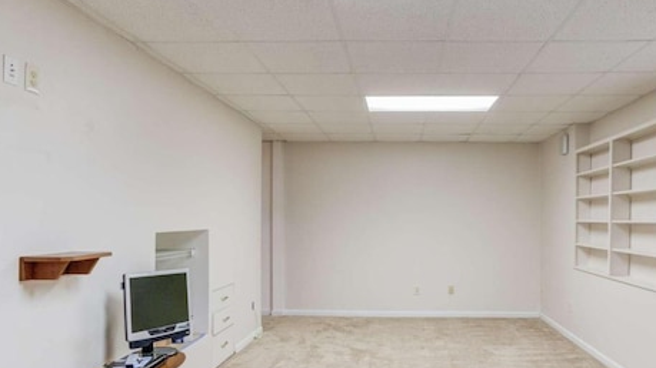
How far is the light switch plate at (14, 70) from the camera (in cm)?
201.6
